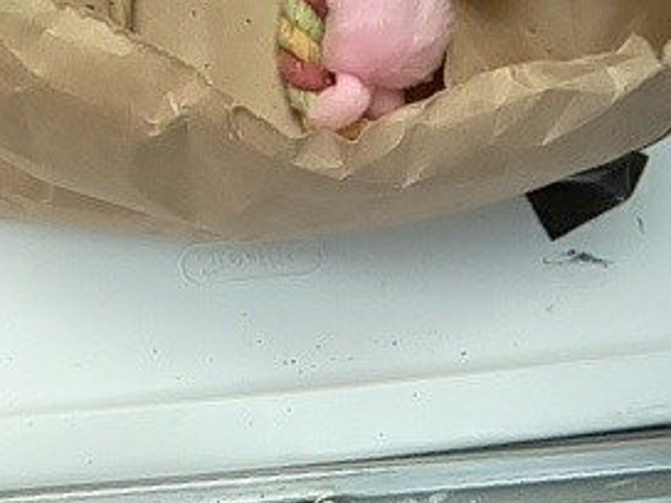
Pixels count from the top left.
The distance from the camera to the spot at [233, 23] is twelve inches.
In this image, the depth of the spot at [25, 242] is roughly twelve inches.
From the lens, the spot at [403, 252] is about thirteen inches away.
The spot at [233, 23] and the spot at [25, 242] are five inches apart.
The distance between the lens and the spot at [225, 267] is thirteen inches.
Looking through the camera, the spot at [299, 114] is about twelve inches away.
The Euclidean distance from the spot at [299, 114] to the spot at [403, 252] measures three inches.
